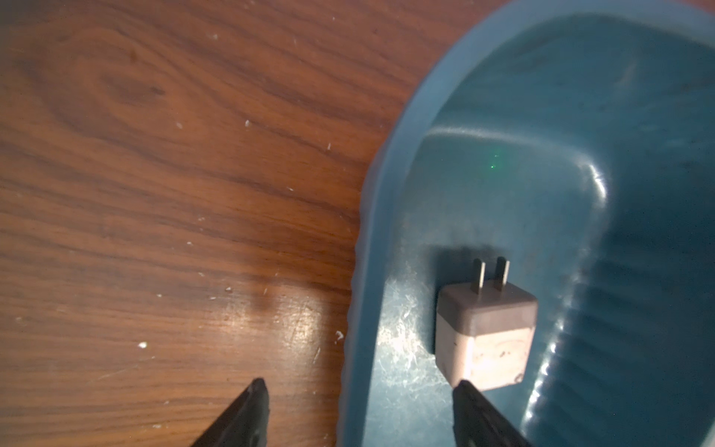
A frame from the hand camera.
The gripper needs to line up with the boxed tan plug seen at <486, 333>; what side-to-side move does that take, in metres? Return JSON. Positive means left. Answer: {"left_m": -0.056}
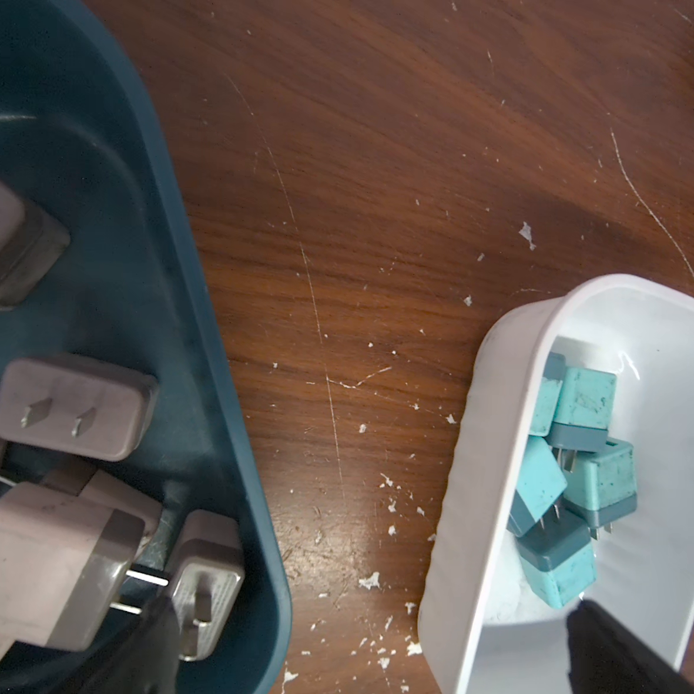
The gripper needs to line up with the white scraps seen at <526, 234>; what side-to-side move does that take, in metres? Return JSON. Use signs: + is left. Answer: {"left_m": -0.098}
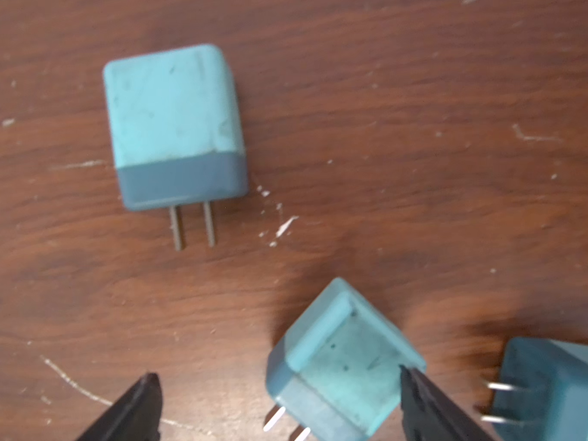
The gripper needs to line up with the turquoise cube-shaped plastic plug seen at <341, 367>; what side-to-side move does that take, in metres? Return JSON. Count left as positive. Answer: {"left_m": -0.022}
